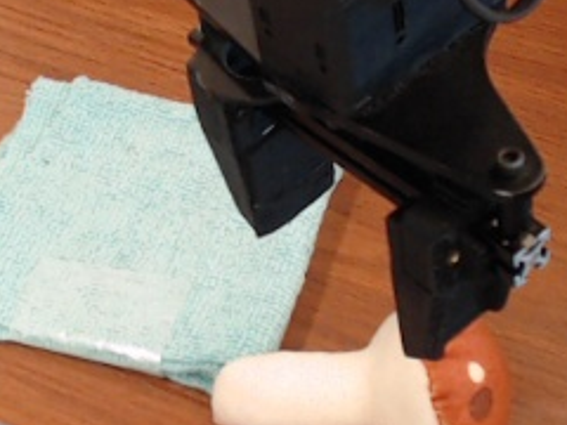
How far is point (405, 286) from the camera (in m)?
0.295
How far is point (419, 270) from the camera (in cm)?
28.5
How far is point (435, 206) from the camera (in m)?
0.280
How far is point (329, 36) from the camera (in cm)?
26.5
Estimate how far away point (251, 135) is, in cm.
32.7
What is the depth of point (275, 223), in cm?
35.0
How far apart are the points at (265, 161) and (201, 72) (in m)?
0.030
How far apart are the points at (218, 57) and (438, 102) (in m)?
0.061
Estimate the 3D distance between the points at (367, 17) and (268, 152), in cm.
7.4
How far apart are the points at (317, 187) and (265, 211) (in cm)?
1.7
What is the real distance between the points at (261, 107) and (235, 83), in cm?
1.0
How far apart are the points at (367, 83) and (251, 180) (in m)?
0.066
